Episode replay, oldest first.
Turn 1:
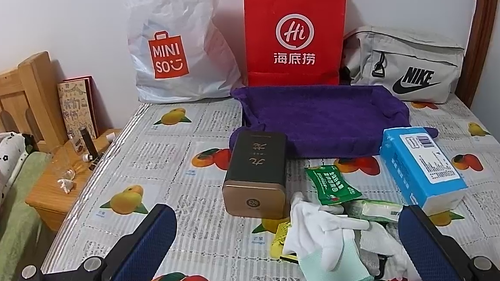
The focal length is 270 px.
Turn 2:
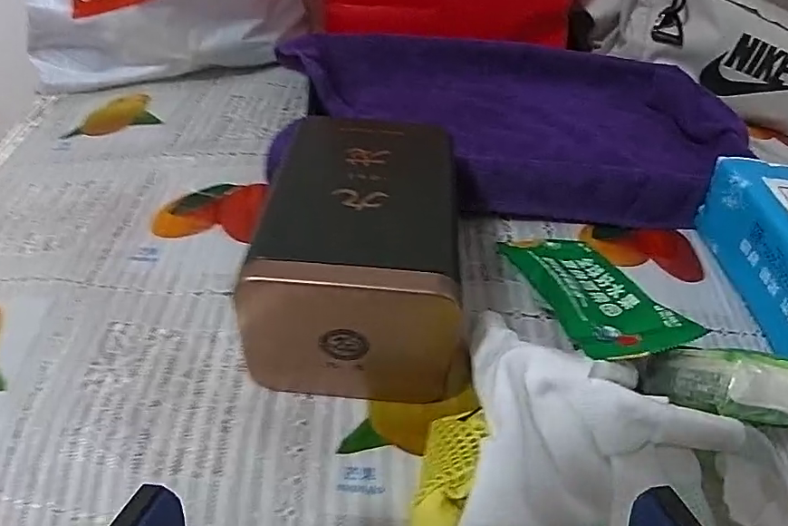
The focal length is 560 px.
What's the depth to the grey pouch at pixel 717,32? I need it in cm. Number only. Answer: 41.9
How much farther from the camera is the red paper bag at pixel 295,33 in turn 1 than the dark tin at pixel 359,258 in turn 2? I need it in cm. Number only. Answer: 38.5
